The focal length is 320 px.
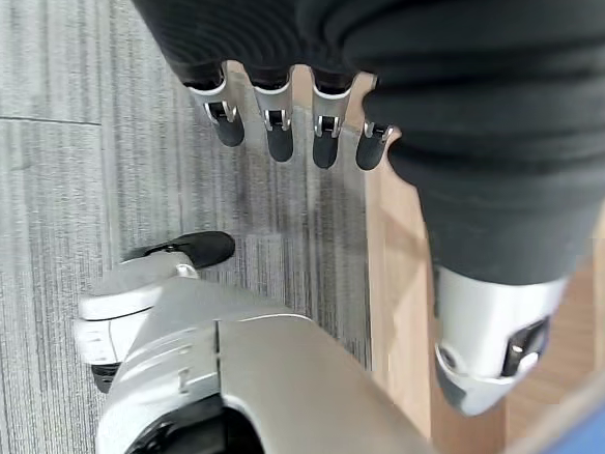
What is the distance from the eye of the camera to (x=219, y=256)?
23.02 inches

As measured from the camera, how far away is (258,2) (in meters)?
0.066

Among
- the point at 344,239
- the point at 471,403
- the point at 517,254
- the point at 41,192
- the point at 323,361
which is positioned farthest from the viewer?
the point at 344,239

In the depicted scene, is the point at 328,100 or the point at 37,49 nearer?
the point at 328,100

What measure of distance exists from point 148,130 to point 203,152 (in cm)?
9.5

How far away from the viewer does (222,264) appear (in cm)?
60.5

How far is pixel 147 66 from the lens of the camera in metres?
0.561

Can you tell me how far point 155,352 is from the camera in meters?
0.151

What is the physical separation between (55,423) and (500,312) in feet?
2.244

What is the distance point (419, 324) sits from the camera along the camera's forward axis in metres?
0.714

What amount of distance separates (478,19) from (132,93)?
2.043ft

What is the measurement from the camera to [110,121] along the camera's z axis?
0.540 metres

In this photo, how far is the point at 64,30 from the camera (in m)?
0.520

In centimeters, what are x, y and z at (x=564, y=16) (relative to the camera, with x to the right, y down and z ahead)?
(3.5, -2.8, 4.4)

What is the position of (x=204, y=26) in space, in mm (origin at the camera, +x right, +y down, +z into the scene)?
(-22, -46, 76)

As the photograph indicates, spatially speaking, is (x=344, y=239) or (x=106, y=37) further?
(x=344, y=239)

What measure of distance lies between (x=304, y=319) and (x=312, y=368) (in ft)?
0.139

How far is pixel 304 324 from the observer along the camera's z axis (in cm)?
16.1

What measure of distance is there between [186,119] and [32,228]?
299 millimetres

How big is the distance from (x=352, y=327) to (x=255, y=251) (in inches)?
11.25

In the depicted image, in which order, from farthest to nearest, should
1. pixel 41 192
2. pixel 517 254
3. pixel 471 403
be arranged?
pixel 41 192, pixel 471 403, pixel 517 254

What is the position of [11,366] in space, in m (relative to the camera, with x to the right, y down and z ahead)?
(-0.448, 0.215, 0.485)

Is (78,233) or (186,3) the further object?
(78,233)
